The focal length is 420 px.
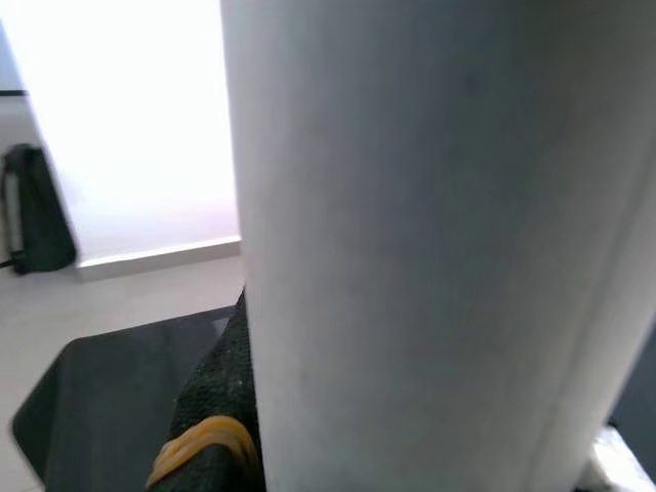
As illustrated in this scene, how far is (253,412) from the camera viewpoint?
6.7 cm

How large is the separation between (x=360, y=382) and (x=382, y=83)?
0.04 m

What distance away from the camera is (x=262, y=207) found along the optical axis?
0.06 meters

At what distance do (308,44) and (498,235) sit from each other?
0.096ft

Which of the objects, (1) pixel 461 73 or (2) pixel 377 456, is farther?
(2) pixel 377 456

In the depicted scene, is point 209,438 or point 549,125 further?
point 209,438

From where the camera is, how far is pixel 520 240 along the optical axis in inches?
1.81

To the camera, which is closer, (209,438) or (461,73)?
(461,73)

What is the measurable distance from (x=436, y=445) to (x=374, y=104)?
47 mm

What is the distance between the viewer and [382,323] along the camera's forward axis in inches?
2.04

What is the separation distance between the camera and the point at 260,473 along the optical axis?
0.219 feet

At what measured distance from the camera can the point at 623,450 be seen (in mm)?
67

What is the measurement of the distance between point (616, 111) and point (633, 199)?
0.43 inches

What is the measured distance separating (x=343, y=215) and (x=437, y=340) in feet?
0.06

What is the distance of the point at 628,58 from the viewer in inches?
1.62

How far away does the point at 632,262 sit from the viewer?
5.1cm

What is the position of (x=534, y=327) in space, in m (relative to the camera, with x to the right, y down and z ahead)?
(0.025, 0.010, 0.051)

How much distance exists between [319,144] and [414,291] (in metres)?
0.02

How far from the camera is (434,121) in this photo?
0.140 feet

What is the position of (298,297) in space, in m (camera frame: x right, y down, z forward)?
(-0.004, 0.007, 0.055)

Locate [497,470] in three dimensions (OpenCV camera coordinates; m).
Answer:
(0.025, 0.034, 0.061)
